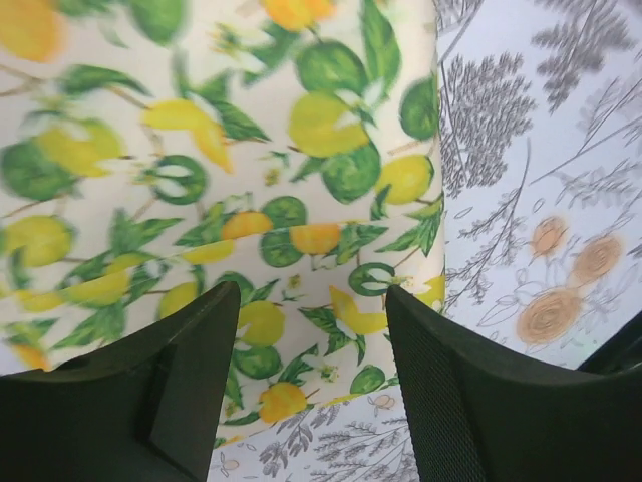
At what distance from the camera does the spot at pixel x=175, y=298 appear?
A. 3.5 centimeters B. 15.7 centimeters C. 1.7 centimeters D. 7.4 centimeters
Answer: B
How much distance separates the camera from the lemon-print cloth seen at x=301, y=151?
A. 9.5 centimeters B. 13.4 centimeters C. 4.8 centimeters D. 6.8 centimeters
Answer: B
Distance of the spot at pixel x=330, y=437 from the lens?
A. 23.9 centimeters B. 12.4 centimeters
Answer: A
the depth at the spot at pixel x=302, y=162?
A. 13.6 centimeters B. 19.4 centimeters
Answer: A
